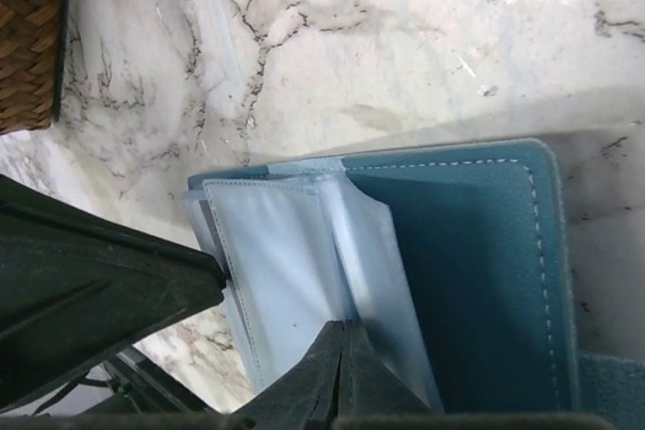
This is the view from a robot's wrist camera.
The axial distance from the jaws to the brown woven basket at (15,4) is 0.13 meters.
Measured against the claw, the brown woven basket lies left.
